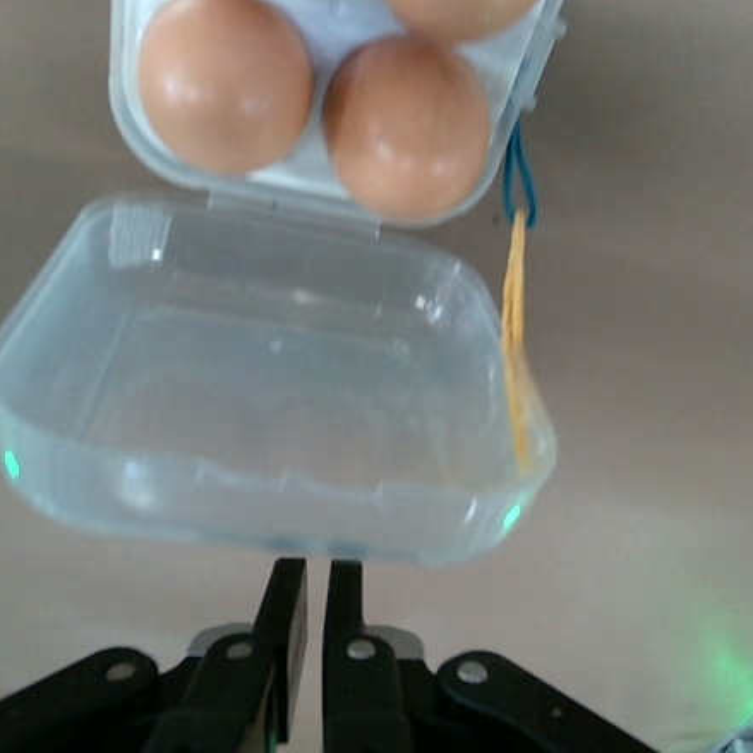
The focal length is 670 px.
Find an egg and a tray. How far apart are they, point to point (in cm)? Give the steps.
Egg: at (228, 79), depth ≈ 14.9 cm
Tray: at (340, 50), depth ≈ 16.0 cm
Difference across the image ≈ 2.7 cm
Depth difference = 16.0 − 14.9 = 1.1 cm
Total distance = √(difference across the image² + depth difference²) = √(2.7² + 1.1²) = 2.9 cm
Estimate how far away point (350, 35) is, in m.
0.159
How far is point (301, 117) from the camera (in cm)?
15.9
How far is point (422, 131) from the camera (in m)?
0.156
